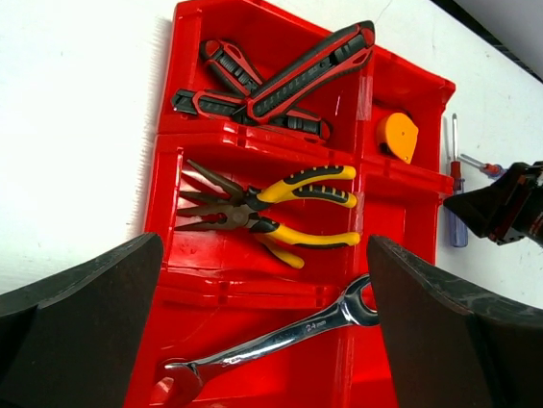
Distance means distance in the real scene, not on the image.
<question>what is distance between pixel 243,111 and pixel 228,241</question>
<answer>12.5 cm</answer>
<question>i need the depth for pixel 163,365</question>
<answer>32.4 cm</answer>
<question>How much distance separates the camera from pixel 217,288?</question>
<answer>28.3 cm</answer>
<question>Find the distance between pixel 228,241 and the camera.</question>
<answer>36.6 cm</answer>
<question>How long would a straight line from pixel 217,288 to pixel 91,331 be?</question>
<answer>18.8 cm</answer>
